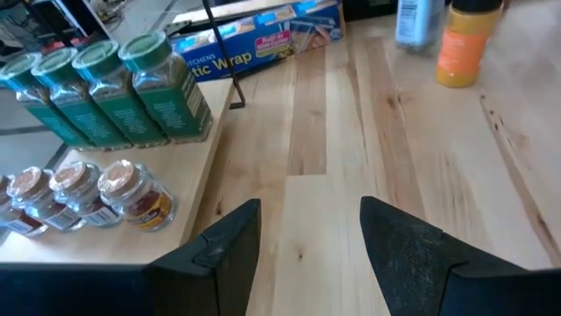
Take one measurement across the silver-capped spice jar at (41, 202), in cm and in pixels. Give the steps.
True size: about 6.1 cm
Edges: (21, 172), (60, 230)
Size in the image = sqrt((60 - 21)^2 + (230 - 172)^2) = 70 px
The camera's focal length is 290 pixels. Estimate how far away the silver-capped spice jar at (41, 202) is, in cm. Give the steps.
Depth = focal length * true size / size in the image = 290 * 6.1 / 70 = 25.3 cm
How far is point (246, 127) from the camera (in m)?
0.377
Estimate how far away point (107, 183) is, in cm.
22.0
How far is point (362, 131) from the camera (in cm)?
32.9
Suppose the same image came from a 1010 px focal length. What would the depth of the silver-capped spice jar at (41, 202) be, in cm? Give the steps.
Depth = focal length * true size / size in the image = 1010 * 6.1 / 70 = 88.0 cm
